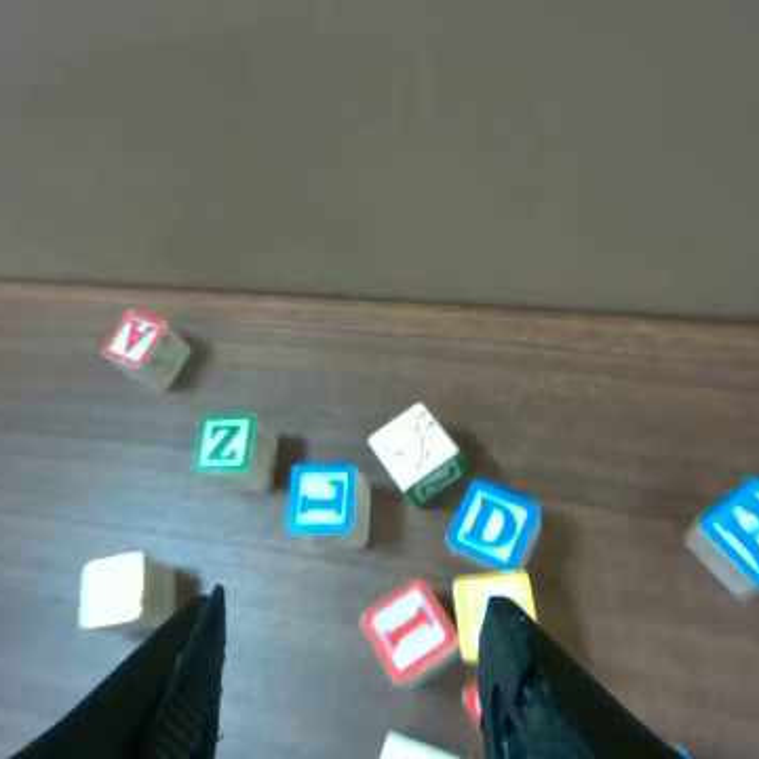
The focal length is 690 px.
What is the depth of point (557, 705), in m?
0.06
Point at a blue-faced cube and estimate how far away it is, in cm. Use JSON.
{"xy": [749, 538], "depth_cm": 24.8}
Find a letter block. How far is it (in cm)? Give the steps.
Position in the image: (144, 348)
Edges: (114, 327), (179, 370)
Apparent size = sqrt((179 - 114)^2 + (370 - 327)^2) = 78 px
Actual size: about 4.2 cm
Distance = focal length * actual size / apparent size = 690 * 4.2 / 78 = 37.2 cm
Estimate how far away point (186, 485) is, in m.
0.35
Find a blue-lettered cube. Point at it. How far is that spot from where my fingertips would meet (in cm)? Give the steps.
Where the fingertips would meet: at (350, 629), depth: about 9.5 cm
Blue-lettered cube: at (496, 523), depth: about 27.3 cm
Forward = object depth - fingertip depth = 27.3 - 9.5 = 17.8 cm
Right of the fingertips: about 5.8 cm
Down from the fingertips: about 2.3 cm
Distance = sqrt(forward^2 + right^2 + down^2) = sqrt(17.8^2 + 5.8^2 + 2.3^2) = 18.9 cm
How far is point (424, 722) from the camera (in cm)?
27.6
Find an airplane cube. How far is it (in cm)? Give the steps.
Position in the image: (412, 443)
Edges: (394, 421), (442, 487)
Apparent size = sqrt((442 - 394)^2 + (487 - 421)^2) = 82 px
Actual size: about 3.6 cm
Distance = focal length * actual size / apparent size = 690 * 3.6 / 82 = 30.3 cm
